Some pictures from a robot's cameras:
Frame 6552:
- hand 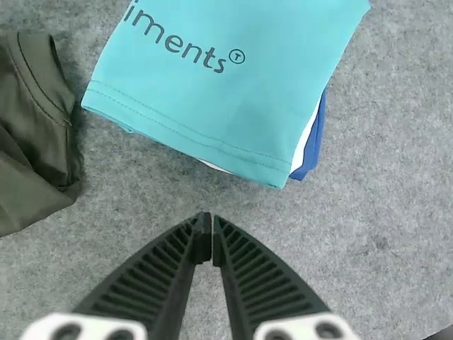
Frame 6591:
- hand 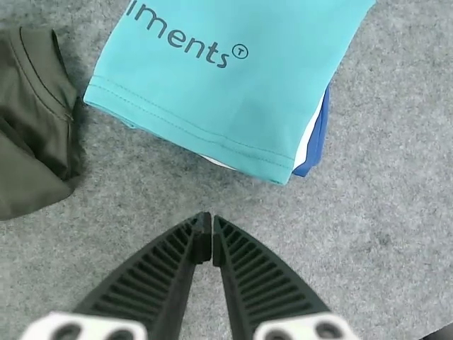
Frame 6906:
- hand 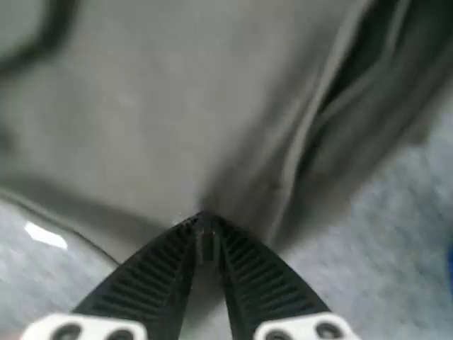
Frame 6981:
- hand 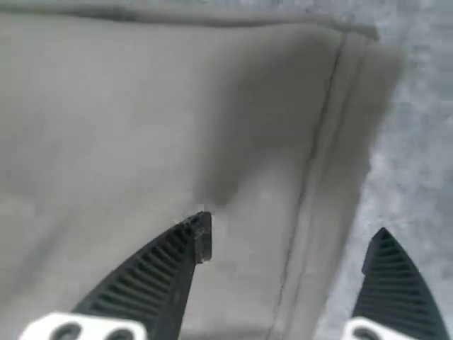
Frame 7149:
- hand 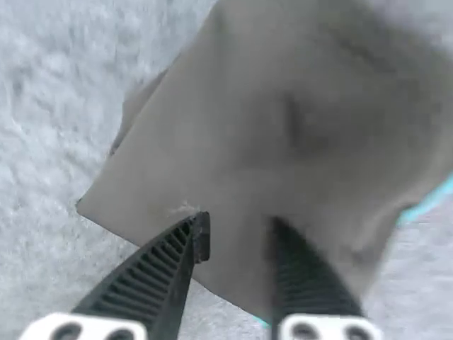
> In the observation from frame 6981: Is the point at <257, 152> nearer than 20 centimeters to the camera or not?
Yes
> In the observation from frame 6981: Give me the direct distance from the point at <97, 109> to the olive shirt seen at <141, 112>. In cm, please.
~1.8 centimeters
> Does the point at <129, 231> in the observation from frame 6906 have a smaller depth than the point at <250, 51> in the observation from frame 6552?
Yes
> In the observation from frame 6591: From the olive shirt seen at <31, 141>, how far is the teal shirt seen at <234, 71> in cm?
~14.7 centimeters
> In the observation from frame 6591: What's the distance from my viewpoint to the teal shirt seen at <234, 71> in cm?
~21.7 centimeters
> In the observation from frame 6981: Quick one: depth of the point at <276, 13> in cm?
~11.7 centimeters
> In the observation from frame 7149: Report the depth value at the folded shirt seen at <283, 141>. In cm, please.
~19.1 centimeters
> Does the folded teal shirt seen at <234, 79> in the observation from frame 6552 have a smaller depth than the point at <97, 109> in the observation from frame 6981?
No
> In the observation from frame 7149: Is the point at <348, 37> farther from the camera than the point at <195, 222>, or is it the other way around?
The point at <348, 37>
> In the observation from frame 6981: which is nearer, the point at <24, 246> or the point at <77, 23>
The point at <77, 23>
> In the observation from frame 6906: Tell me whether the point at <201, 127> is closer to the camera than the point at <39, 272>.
Yes
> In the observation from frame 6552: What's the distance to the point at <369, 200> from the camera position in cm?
~30.6 centimeters
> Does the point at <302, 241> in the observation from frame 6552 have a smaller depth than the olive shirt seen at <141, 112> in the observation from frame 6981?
No
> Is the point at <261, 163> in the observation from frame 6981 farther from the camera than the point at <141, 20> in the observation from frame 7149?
No
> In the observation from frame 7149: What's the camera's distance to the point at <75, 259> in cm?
~23.7 centimeters
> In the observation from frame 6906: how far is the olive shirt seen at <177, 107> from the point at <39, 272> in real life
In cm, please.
~10.9 centimeters
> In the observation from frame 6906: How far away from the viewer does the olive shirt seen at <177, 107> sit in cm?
~13.1 centimeters
